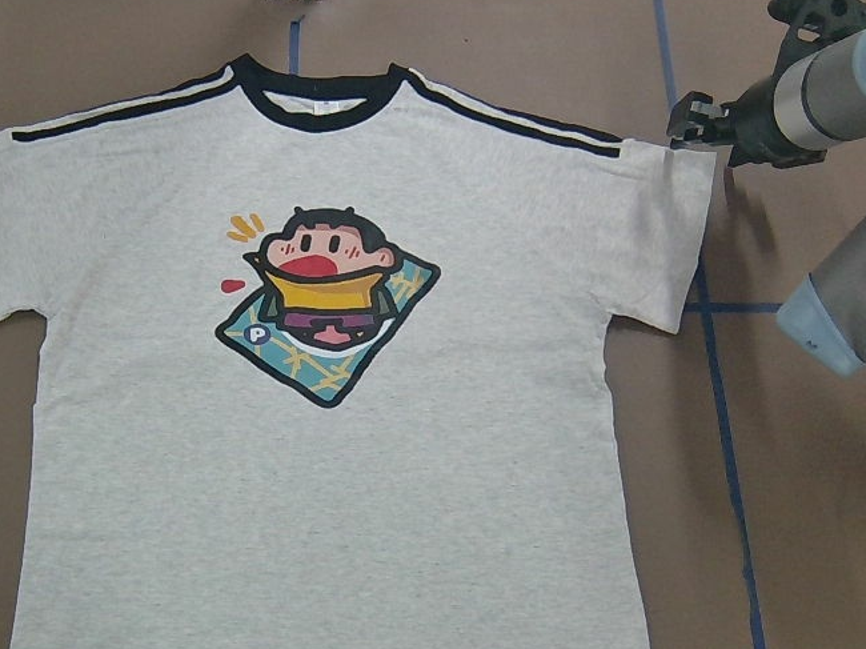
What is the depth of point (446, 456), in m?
0.849
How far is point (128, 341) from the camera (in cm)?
88.2
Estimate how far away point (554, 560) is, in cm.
81.3
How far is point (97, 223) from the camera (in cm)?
92.8
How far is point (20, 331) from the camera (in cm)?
89.0
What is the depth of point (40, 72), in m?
0.995
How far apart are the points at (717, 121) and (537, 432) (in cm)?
32.1
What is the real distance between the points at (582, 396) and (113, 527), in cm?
44.3
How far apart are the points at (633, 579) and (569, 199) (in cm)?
38.4
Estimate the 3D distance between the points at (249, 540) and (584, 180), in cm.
49.6
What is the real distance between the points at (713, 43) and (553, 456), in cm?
52.5
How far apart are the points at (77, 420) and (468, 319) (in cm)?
37.8
